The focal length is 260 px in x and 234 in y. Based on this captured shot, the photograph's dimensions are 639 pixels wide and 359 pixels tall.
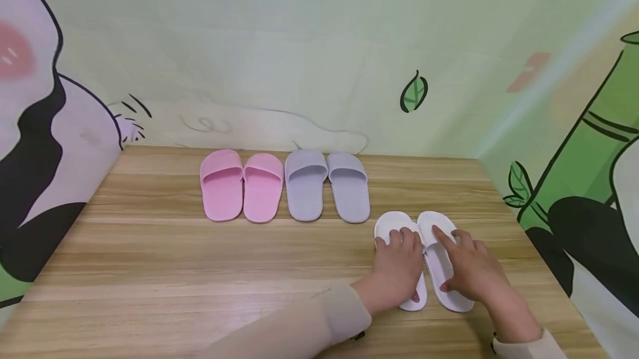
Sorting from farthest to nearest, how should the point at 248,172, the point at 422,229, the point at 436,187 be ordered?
the point at 436,187 → the point at 248,172 → the point at 422,229

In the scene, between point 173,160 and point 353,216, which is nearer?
point 353,216

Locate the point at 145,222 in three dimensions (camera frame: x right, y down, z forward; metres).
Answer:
(-0.369, 0.099, 0.535)

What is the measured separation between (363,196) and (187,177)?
43.1 centimetres

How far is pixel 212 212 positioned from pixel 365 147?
1.448 ft

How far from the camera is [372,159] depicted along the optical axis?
74.4 centimetres

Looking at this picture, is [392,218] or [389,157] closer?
[392,218]

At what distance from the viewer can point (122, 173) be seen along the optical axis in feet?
2.018

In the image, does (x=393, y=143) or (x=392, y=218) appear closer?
(x=392, y=218)

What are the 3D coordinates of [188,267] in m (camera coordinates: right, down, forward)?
(-0.254, 0.184, 0.487)

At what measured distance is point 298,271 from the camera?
507mm

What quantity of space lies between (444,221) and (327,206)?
0.270 metres

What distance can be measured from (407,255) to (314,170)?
12.52 inches

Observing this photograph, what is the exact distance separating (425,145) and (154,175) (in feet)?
2.321

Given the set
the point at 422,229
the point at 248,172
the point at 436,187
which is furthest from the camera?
the point at 436,187

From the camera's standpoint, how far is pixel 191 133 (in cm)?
65.0

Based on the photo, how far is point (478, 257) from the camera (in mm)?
442

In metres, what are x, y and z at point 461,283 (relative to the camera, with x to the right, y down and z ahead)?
(0.226, 0.191, 0.425)

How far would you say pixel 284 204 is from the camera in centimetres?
60.4

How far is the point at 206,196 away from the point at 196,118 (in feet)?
0.668

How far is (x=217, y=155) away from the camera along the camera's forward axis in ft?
2.178

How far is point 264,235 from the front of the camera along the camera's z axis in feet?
1.800

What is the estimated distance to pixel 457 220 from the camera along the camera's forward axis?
24.89 inches
